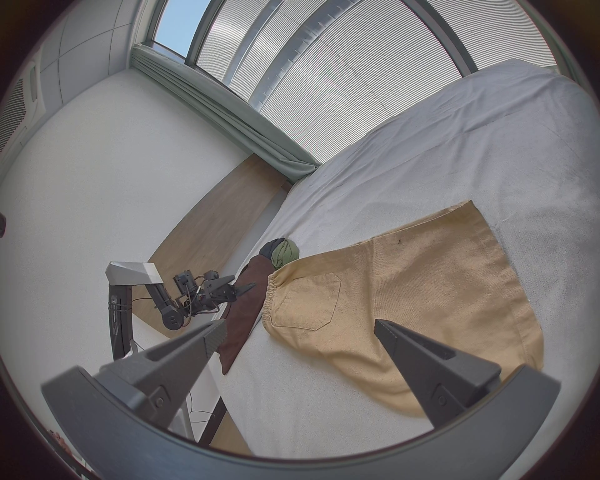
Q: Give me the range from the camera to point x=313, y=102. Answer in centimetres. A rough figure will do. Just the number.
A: 93
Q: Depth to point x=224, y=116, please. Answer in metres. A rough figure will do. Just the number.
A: 1.04
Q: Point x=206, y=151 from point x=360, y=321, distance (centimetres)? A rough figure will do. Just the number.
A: 149
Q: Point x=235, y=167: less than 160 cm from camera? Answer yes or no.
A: Yes.
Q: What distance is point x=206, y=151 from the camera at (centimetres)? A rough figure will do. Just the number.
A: 111
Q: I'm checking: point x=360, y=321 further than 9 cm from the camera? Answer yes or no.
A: Yes.
